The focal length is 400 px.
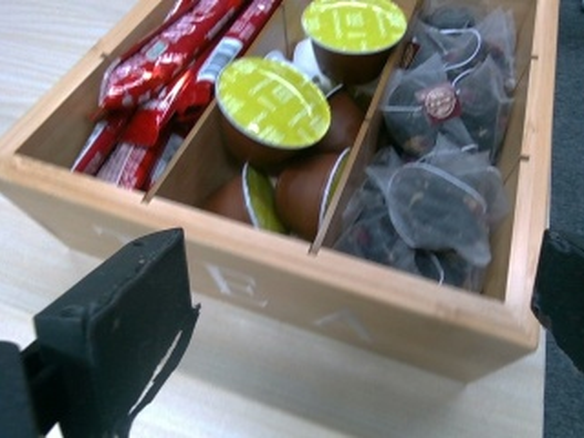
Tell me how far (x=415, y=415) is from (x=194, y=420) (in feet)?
0.334

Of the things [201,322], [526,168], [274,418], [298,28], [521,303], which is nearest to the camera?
[521,303]

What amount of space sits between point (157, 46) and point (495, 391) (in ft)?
0.774

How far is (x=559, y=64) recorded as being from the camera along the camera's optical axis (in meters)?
1.185

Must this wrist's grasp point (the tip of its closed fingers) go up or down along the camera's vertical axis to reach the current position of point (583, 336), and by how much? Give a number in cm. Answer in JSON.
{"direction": "down", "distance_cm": 1.7}

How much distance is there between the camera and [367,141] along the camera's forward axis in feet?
0.611

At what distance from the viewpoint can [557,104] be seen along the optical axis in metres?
1.102

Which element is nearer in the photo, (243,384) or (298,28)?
(243,384)

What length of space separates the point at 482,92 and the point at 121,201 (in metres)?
0.176

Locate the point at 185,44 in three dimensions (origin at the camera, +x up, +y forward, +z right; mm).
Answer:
(89, 207, -54)

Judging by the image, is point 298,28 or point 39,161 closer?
point 39,161

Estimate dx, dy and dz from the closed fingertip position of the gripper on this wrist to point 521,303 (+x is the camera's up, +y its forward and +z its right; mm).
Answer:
(-22, 17, 59)

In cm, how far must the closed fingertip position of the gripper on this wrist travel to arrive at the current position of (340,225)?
6.3

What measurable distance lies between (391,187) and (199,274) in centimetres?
9.5

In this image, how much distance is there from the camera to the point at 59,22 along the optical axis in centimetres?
35.9

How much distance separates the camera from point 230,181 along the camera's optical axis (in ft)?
0.625

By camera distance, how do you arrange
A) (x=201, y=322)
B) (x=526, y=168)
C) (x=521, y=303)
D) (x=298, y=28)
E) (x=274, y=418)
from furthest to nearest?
(x=298, y=28)
(x=201, y=322)
(x=274, y=418)
(x=526, y=168)
(x=521, y=303)

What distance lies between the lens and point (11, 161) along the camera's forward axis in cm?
17.6

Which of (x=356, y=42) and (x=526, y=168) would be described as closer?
(x=526, y=168)

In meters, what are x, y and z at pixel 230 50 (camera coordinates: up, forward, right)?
(0.086, 0.204, -0.031)

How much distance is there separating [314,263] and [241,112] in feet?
0.234

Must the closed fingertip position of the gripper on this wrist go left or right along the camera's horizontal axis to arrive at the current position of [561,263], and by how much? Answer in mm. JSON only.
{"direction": "right", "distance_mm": 37}

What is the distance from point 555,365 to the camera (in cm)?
76.6

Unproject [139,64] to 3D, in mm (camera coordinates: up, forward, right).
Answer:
(75, 200, -74)

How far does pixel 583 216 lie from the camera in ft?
3.005

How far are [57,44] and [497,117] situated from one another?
1.132 feet

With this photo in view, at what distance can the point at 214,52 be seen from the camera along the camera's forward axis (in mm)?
203
